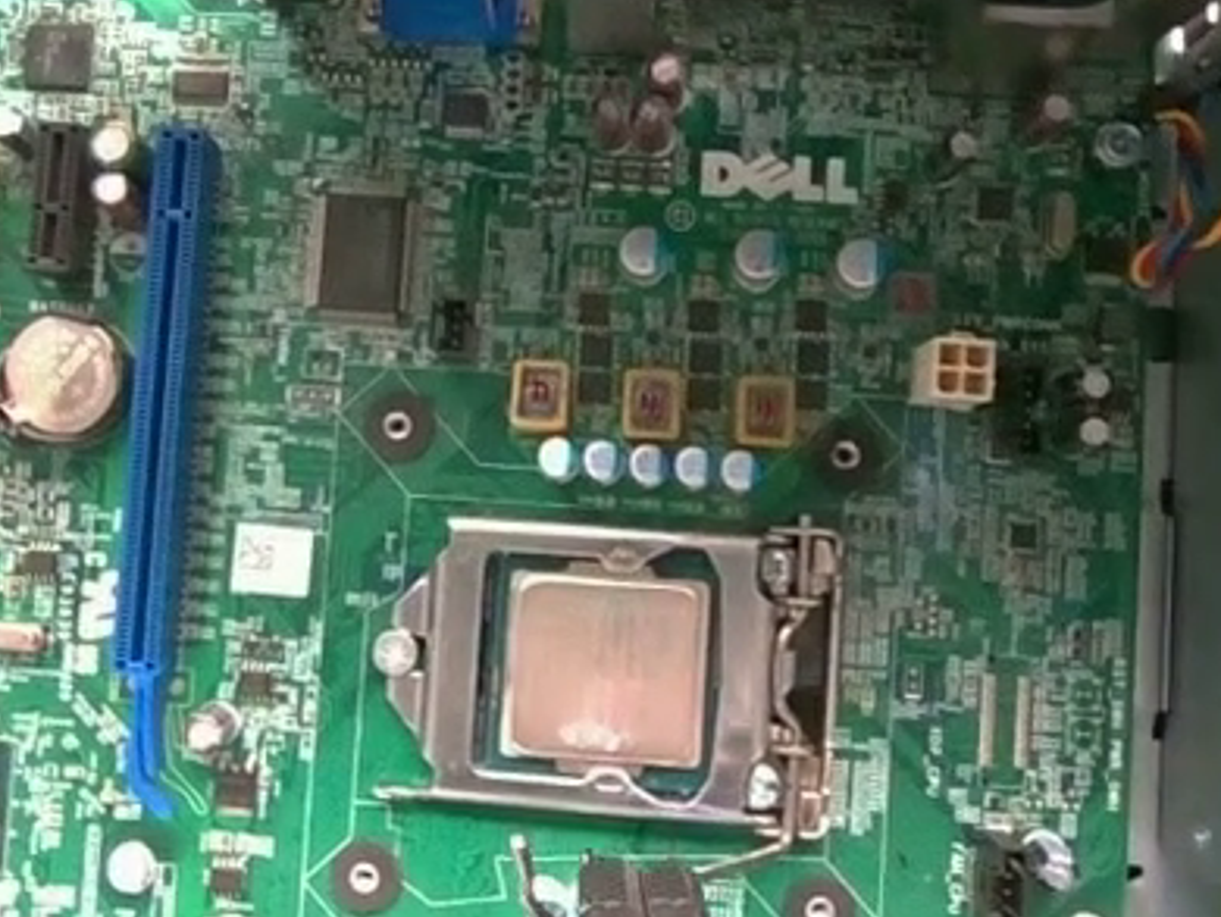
### The small square silver-topped cpu at [605, 649] needs to end up where the green motherboard at [549, 373] is; how far left/right, up/down and forward/back should it go by the camera's axes?
a. left 0.009m, up 0.044m and forward 0.003m
b. left 0.009m, down 0.044m and forward 0.003m
a

### Does the small square silver-topped cpu have a width larger than 0.02m?
a. Yes
b. No
a

